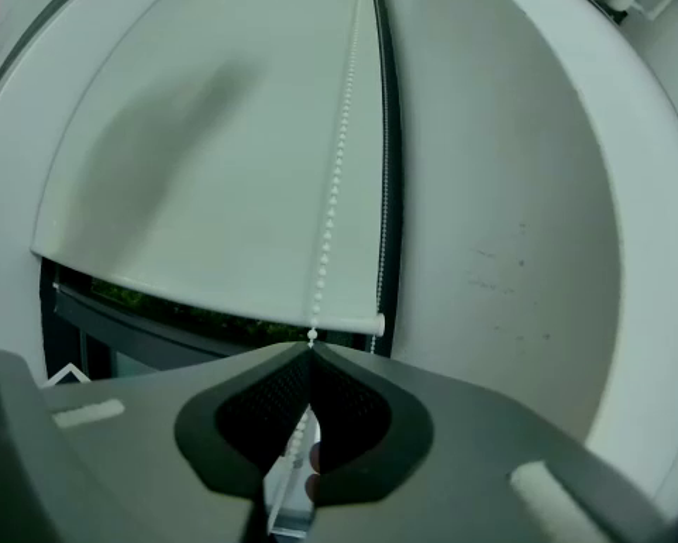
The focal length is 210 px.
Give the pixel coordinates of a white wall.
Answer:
(525, 213)

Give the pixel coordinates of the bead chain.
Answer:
(344, 114)

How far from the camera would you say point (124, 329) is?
0.916 feet

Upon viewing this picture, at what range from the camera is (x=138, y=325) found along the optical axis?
276 millimetres

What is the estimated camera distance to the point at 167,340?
0.284 metres

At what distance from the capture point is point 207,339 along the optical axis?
0.284 m

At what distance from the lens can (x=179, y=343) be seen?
28.6cm

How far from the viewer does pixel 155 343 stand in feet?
0.930
